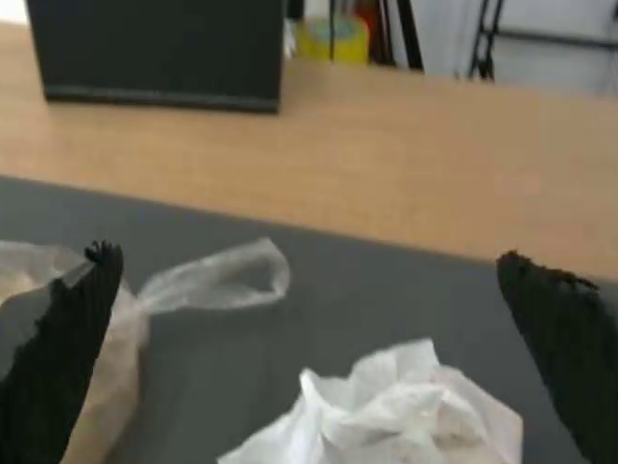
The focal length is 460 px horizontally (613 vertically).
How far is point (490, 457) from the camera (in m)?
0.138
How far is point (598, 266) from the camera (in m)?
0.286
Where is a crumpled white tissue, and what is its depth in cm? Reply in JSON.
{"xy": [393, 443], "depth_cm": 14.2}
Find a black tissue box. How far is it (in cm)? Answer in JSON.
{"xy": [155, 13], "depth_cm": 33.7}
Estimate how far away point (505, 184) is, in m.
0.338
